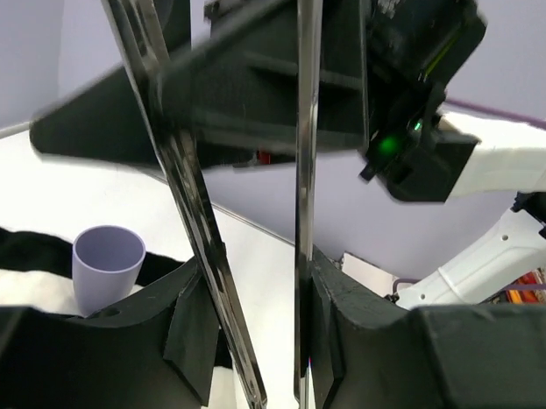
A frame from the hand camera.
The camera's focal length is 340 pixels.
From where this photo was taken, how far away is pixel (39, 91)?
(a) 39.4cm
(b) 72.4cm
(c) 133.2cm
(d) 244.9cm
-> b
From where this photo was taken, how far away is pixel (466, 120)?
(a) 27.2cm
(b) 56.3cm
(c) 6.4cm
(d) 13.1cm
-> a
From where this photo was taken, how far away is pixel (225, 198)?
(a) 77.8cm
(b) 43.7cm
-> a
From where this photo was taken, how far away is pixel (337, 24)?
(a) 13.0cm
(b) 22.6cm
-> a
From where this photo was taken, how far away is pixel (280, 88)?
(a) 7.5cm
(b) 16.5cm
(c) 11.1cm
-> c
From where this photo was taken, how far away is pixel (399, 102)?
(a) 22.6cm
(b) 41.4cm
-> a
